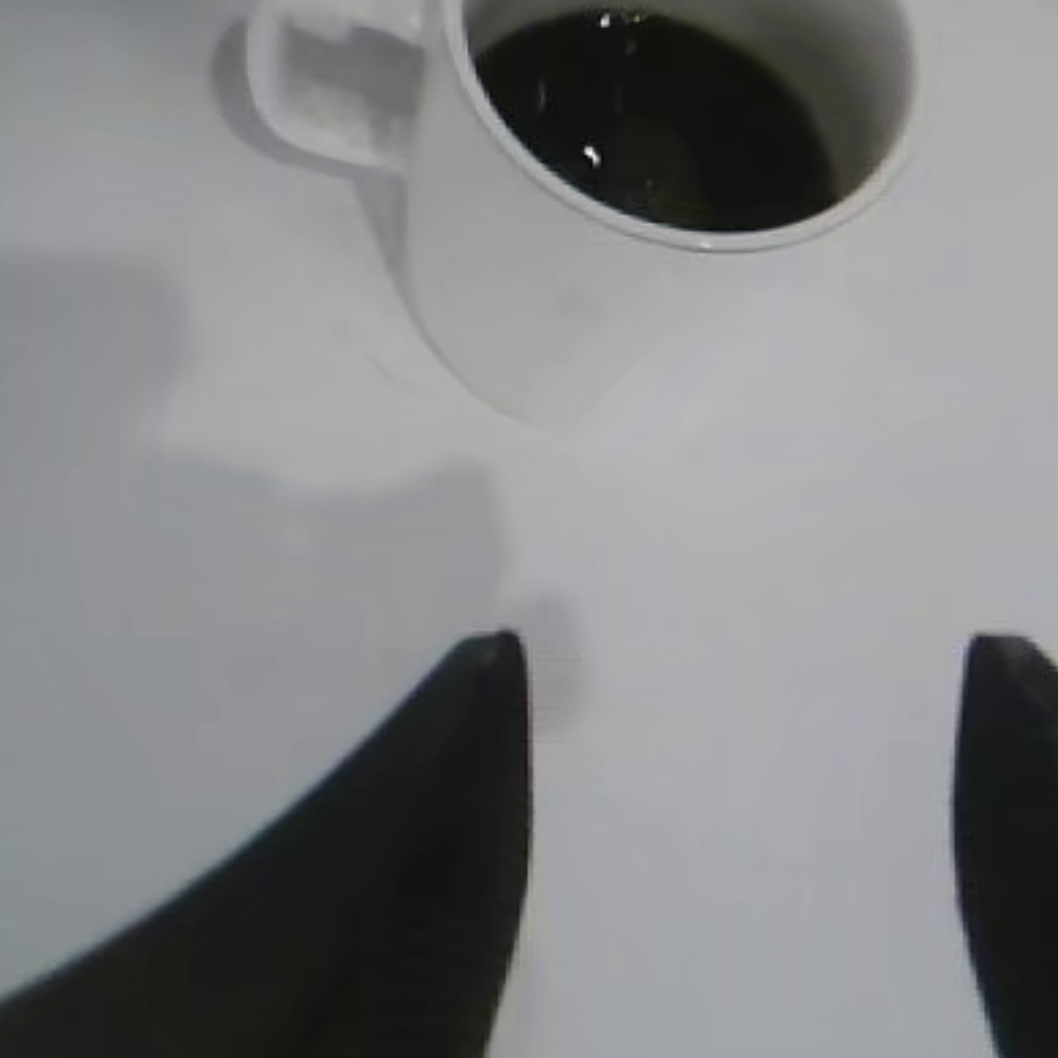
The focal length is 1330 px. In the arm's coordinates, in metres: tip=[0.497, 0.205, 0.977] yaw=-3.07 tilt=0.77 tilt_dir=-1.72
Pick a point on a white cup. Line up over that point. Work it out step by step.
White cup: pixel (564, 303)
Where the gripper would land: (568, 835)
Error right in the image ≈ -0.011 m
Error up in the image ≈ 0.084 m
Image right, in the arm's axes = (cos(yaw), sin(yaw)) = (cos(-3.07), sin(-3.07)) = (-0.997, -0.072)
Image up, in the arm's axes = (-sin(yaw), cos(yaw)) = (0.072, -0.997)
Move = error right * image right + error up * image up = -0.011 * (-0.997, -0.072) + 0.084 * (0.072, -0.997) = (0.017, -0.083) m
New position = tip + move = (0.497, 0.205) + (0.017, -0.083) = (0.514, 0.122) m
Length of the move = sqrt(0.017^2 + (-0.083)^2) = 0.085 m
Lined up before moving (within 0.02 m)? 0.085 >= 0.02, so no
